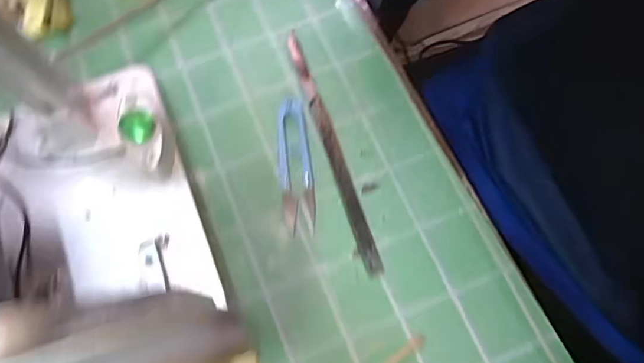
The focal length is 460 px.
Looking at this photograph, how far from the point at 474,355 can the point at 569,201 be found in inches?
5.77

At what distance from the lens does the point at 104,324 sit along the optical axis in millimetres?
130

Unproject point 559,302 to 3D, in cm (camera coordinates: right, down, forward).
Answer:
(19.8, 10.1, 40.2)

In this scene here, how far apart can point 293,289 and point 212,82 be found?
0.18 meters

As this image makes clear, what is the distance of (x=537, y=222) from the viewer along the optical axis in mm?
392

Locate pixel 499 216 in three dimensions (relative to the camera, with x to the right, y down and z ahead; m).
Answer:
(0.156, 0.031, 0.419)

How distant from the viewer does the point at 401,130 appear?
35.8 centimetres

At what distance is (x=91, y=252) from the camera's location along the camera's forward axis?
30.4 centimetres

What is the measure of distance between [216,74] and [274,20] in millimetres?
68

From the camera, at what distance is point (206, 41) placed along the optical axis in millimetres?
378

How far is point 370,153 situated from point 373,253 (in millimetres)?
75

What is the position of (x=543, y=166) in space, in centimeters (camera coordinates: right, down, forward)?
(17.9, -1.3, 38.6)

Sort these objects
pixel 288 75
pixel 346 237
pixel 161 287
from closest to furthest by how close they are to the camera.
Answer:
1. pixel 161 287
2. pixel 346 237
3. pixel 288 75

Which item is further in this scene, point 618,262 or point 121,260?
point 618,262

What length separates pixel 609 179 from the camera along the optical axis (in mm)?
368

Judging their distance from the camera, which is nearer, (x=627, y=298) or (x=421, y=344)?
(x=421, y=344)

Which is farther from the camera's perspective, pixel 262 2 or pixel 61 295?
pixel 262 2

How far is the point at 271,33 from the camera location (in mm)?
382

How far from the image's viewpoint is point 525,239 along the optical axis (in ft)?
1.32

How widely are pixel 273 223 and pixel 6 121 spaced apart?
0.21 metres

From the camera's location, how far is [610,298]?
362mm

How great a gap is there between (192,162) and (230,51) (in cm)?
10.1

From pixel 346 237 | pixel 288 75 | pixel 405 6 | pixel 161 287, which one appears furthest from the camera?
pixel 405 6
